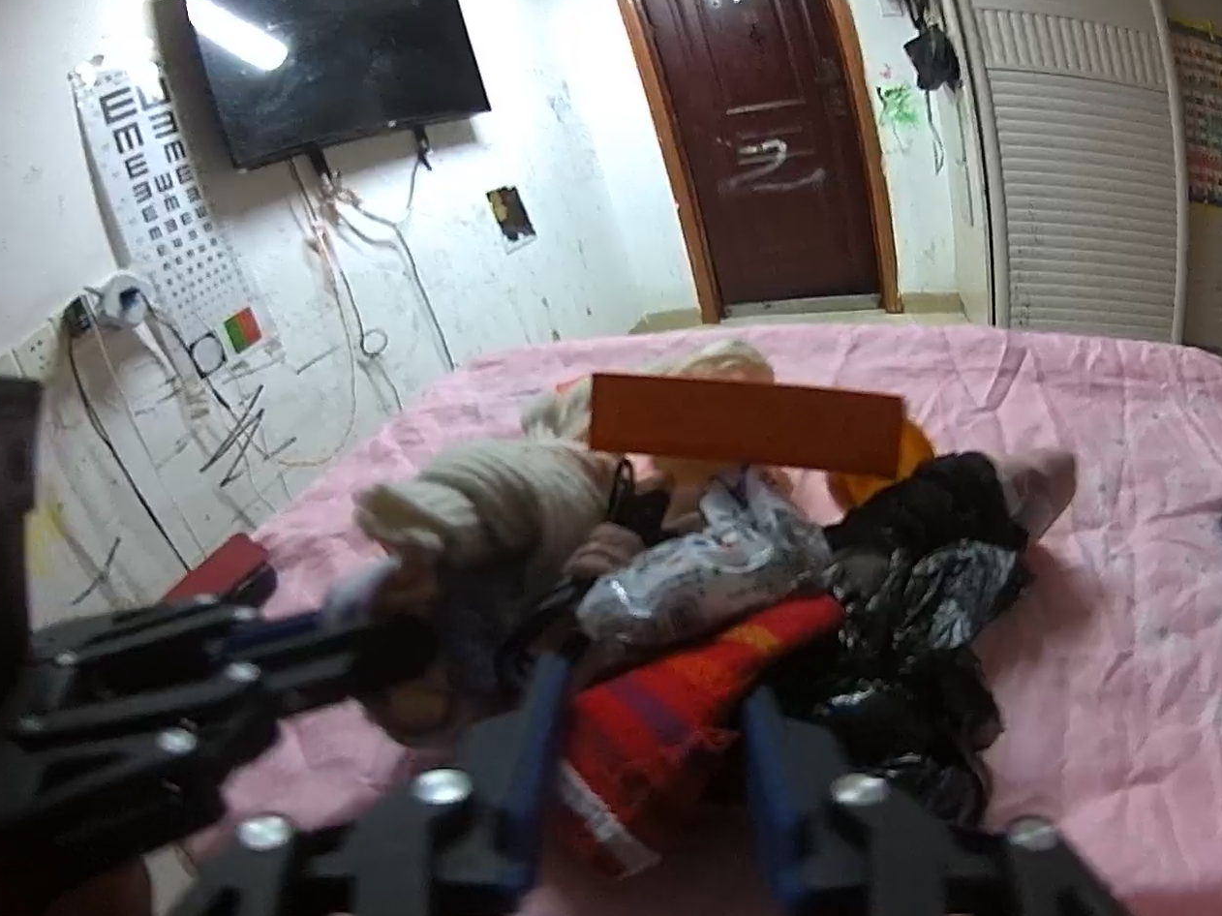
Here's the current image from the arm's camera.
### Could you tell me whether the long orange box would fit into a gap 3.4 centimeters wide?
yes

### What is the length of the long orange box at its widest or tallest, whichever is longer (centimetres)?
8.8

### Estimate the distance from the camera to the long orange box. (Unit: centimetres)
16.1

